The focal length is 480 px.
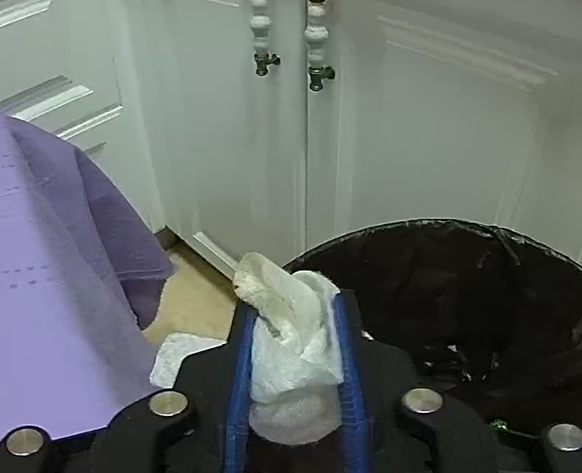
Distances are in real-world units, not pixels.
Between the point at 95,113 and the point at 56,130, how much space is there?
76 millimetres

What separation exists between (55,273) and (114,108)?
0.64 metres

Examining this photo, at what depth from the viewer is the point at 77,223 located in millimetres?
394

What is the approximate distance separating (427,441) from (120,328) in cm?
23.0

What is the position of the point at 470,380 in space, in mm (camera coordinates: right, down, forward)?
(149, 123, 366)

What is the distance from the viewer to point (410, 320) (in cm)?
37.5

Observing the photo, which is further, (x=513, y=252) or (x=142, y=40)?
(x=142, y=40)

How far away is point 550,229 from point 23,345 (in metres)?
0.40

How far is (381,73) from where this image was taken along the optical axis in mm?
418

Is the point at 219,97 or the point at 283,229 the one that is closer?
the point at 219,97

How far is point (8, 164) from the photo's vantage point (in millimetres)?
282

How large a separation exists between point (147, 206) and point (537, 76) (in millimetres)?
794

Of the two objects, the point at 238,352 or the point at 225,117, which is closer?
the point at 238,352

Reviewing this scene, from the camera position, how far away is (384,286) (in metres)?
0.35

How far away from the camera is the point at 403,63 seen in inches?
15.61

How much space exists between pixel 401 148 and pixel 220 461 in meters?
0.41

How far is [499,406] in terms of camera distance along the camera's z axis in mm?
327

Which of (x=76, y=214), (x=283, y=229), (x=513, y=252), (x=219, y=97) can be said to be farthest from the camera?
(x=283, y=229)

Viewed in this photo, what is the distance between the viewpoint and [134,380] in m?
0.21

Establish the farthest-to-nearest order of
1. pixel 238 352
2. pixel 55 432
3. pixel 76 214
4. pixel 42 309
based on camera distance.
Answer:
pixel 76 214 > pixel 42 309 > pixel 55 432 > pixel 238 352

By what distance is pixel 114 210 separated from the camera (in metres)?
0.50

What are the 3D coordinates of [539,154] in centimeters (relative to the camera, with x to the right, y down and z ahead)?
(20.4, -6.4, 34.8)

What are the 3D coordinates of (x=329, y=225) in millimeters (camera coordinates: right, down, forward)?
(48, -14, 593)
